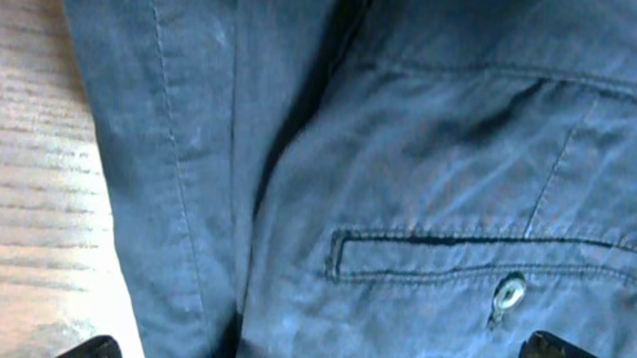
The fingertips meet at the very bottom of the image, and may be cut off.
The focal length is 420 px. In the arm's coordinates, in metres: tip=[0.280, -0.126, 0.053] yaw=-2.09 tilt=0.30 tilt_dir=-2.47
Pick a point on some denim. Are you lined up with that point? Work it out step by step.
Denim: pixel (392, 140)
Going straight down, the gripper lands at: (269, 207)
Offset right in the image ≈ 0.045 m
Offset up in the image ≈ 0.021 m
Image right, in the arm's axes = (cos(yaw), sin(yaw)) = (cos(-2.09), sin(-2.09)) = (-0.496, -0.868)
Image up, in the arm's axes = (-sin(yaw), cos(yaw)) = (0.868, -0.496)
Move = offset right × image right + offset up × image up = 0.045 × (-0.496, -0.868) + 0.021 × (0.868, -0.496) = (-0.004, -0.049) m
New position = tip + move = (0.280, -0.126) + (-0.004, -0.049) = (0.276, -0.175) m
Distance to move = √((-0.004)² + (-0.049)²) = 0.049 m
Lined up (within 0.02 m)? 0.049 ≥ 0.02, so no
